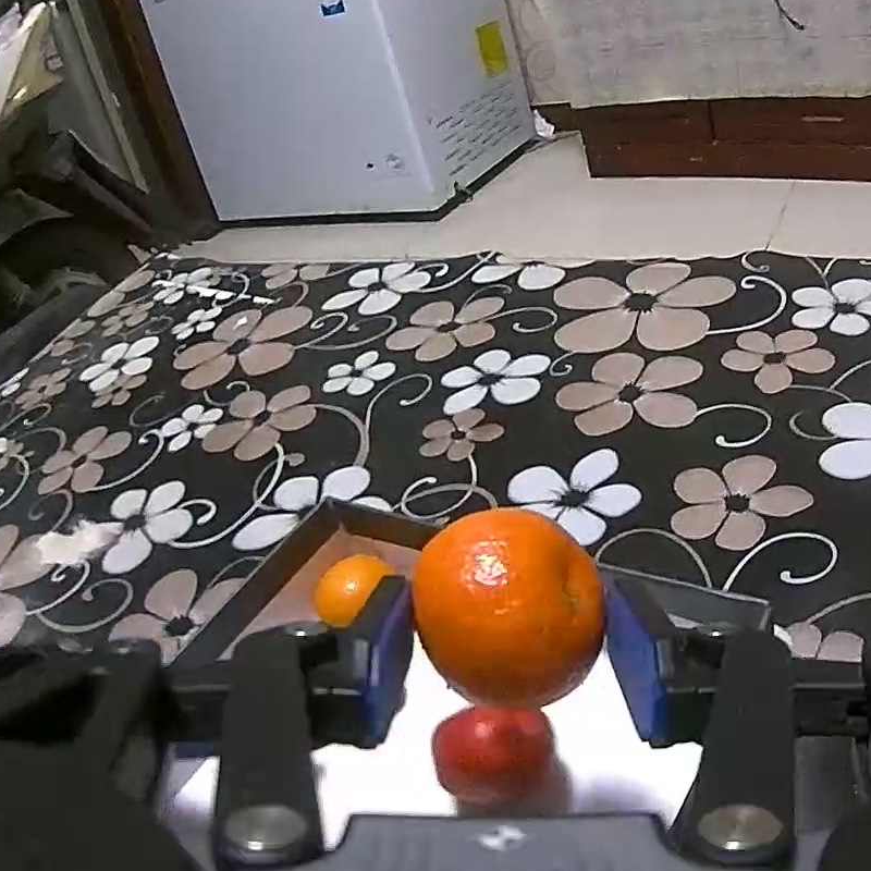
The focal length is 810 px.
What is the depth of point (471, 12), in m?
1.901
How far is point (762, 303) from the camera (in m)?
0.423
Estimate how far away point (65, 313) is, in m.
1.159
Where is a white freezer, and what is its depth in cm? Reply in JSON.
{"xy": [331, 29], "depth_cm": 169.0}
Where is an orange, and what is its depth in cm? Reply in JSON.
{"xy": [506, 595], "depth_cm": 12.5}
